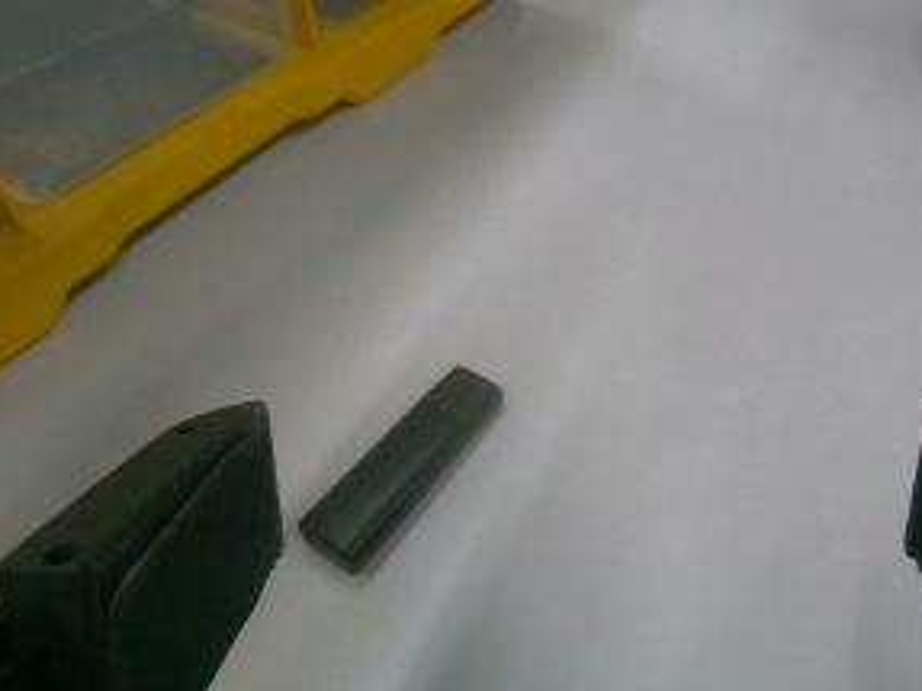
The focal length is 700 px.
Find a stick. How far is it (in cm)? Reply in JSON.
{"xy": [403, 467], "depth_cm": 17.2}
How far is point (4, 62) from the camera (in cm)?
17.3
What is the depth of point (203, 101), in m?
0.229
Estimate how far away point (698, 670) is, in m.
0.156
